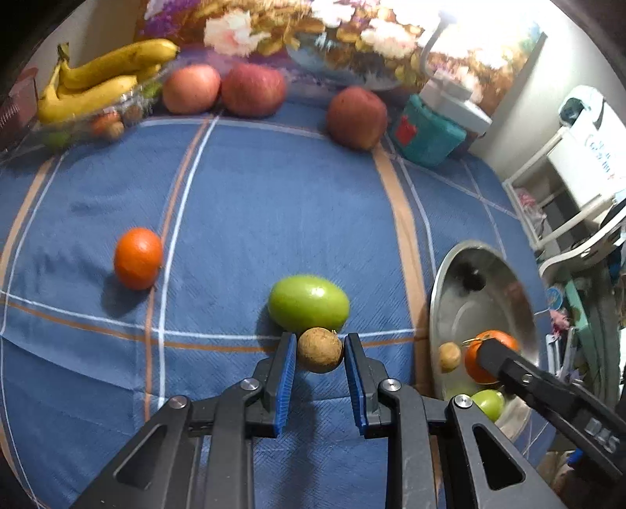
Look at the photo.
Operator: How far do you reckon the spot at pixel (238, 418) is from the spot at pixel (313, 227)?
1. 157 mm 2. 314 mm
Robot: 1
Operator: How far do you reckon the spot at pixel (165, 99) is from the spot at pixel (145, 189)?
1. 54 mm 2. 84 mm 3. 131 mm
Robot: 3
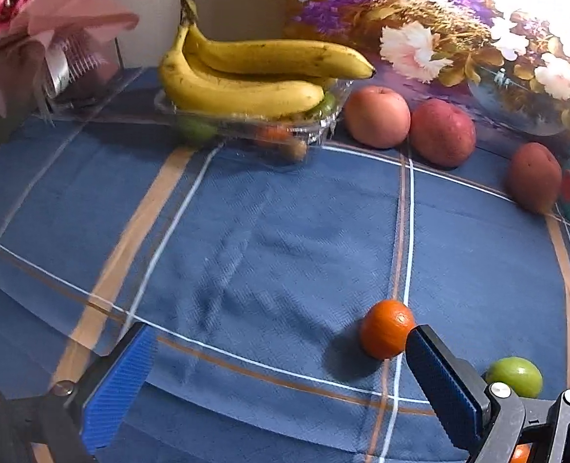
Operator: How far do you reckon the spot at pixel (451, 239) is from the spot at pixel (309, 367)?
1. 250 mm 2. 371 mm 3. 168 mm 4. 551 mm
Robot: 3
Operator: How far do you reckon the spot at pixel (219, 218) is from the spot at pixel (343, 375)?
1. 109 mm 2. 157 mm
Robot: 2
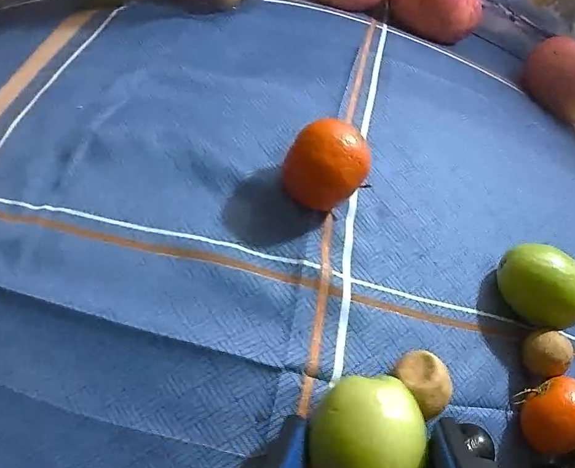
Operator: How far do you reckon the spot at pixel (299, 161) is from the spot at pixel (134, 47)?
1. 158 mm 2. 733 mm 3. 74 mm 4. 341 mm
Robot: 1
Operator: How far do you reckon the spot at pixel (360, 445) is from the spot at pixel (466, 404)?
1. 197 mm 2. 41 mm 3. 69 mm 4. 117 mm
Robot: 3
